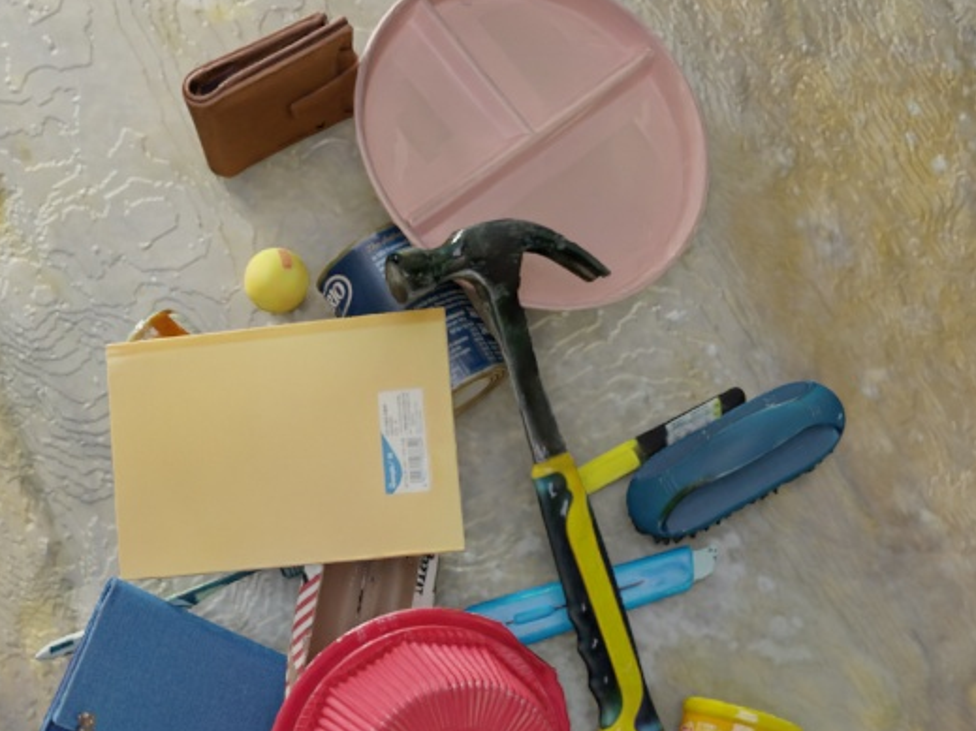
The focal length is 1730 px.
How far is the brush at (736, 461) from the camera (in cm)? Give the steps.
Opposite edges: (631, 520), (839, 400)
Actual size parallel to the image plane ≈ 14.4 cm
Size in the image = √((839 - 631)² + (520 - 400)²) = 240 px
Distance from the camera = focal length × actual size / size in the image = 1730 × 14.4 / 240 = 103.8 cm
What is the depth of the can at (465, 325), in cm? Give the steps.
Opposite edges: (345, 251), (489, 390)
Actual size parallel to the image plane ≈ 12.2 cm
Size in the image = √((489 - 345)² + (390 - 251)²) = 200 px
Distance from the camera = focal length × actual size / size in the image = 1730 × 12.2 / 200 = 105.5 cm
